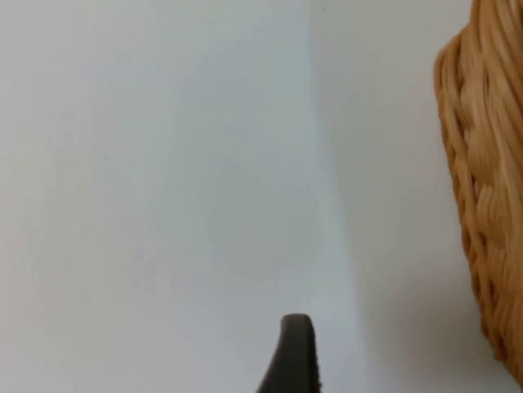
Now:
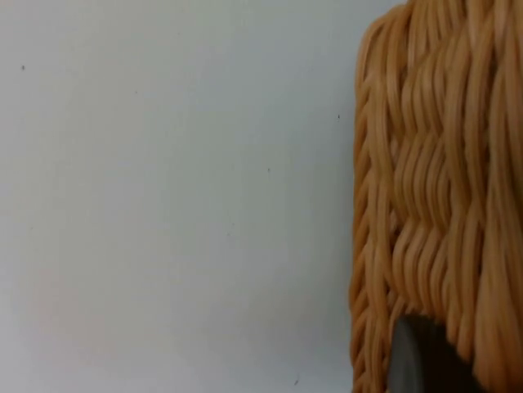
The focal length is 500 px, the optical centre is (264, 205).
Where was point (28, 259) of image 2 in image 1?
[216, 172]
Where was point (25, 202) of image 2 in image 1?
[214, 120]
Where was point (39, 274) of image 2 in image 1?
[225, 187]
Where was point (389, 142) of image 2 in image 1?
moved
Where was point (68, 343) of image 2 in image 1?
[248, 253]
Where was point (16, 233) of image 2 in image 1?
[207, 148]
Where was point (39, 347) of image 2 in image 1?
[224, 253]
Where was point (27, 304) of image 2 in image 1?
[215, 213]
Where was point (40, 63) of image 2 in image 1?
out of view
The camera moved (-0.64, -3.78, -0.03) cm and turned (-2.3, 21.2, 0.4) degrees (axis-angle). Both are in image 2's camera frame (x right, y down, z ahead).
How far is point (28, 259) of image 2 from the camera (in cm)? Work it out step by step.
Match in image 1: (216, 172)
Lens distortion: small
Corrected for the turn = (216, 172) rotated by (2.3, -21.2, -0.4) degrees = (12, 148)
Parallax in y = 148 - 259 = -111 px
Pixels from centre = 148 - 205 = -57 px
Depth = (focal length · move down - pixels from centre · move ahead) / parallax = (500 · (-3.78) - (-57) · (-0.03)) / (-111) = (-1890 - 1.71) / (-111) = -1891.71 / (-111) = 17.0 cm
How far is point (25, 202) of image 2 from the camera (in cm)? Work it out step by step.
Match in image 1: (214, 120)
Lens distortion: small
Corrected for the turn = (214, 120) rotated by (2.3, -21.2, -0.4) degrees = (8, 89)
Parallax in y = 89 - 202 = -113 px
Pixels from centre = 89 - 205 = -116 px
Depth = (focal length · move down - pixels from centre · move ahead) / parallax = (500 · (-3.78) - (-116) · (-0.03)) / (-113) = (-1890 - 3.48) / (-113) = -1893.48 / (-113) = 16.8 cm
